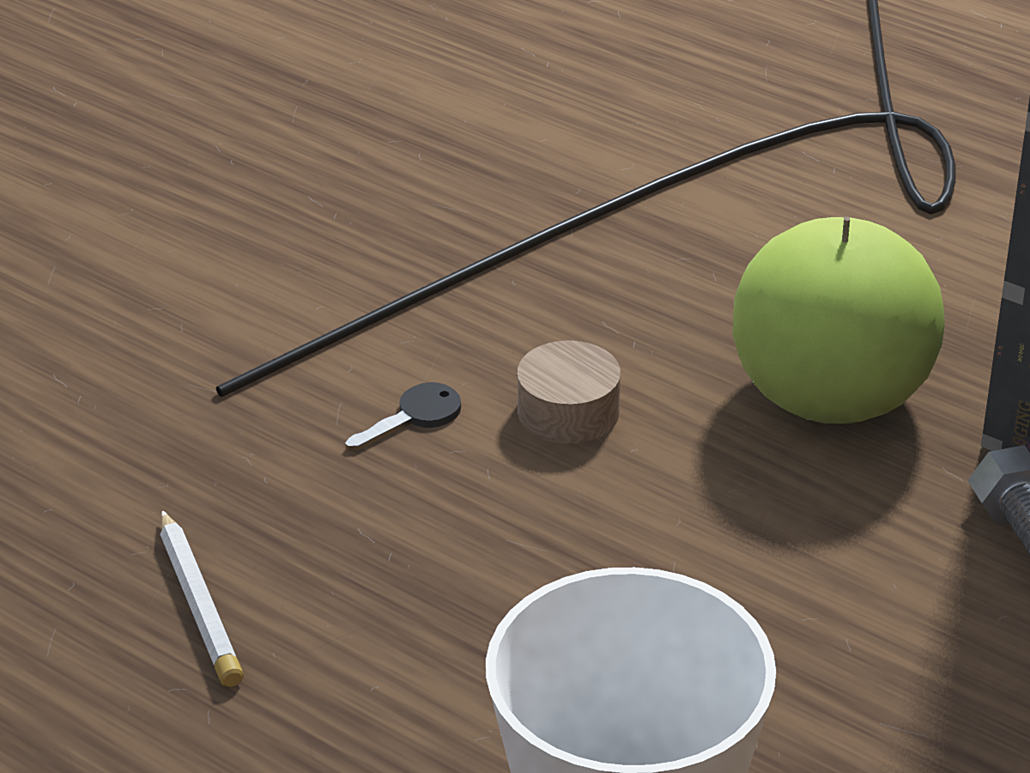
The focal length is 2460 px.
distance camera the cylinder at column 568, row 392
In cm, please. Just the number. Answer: 96.1
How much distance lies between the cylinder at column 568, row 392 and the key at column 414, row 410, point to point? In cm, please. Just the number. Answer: 6.4
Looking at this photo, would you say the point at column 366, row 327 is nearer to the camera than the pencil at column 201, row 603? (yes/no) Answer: no
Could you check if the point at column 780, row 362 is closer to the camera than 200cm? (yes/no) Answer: yes
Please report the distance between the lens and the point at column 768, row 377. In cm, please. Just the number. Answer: 94.7
